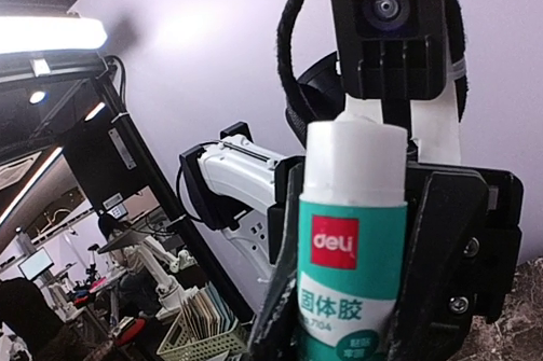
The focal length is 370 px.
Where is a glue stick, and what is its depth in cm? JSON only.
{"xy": [351, 243], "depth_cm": 7.1}
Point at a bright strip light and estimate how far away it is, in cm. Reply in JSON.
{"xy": [35, 40], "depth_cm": 42.7}
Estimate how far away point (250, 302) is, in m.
0.807
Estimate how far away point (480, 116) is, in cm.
59.1
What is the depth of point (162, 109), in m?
0.666
